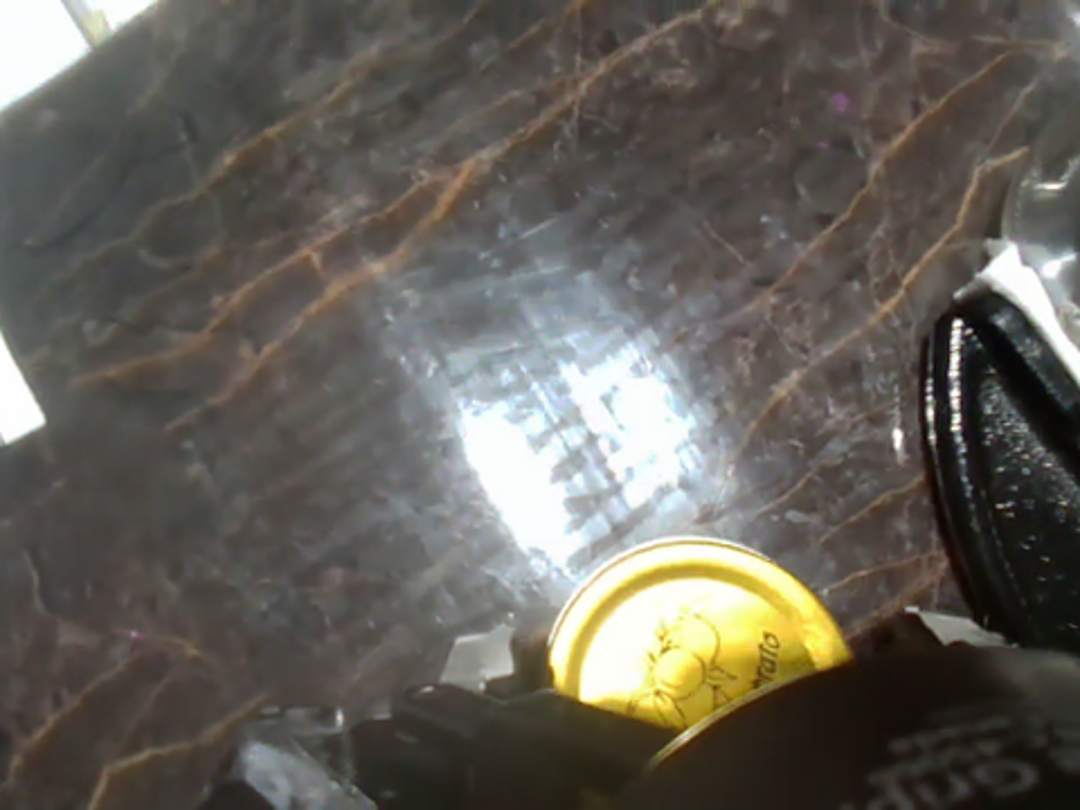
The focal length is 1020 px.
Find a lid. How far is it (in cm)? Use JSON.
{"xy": [691, 628], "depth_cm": 23.5}
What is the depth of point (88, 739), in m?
0.253
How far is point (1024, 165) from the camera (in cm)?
23.9
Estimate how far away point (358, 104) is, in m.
0.267
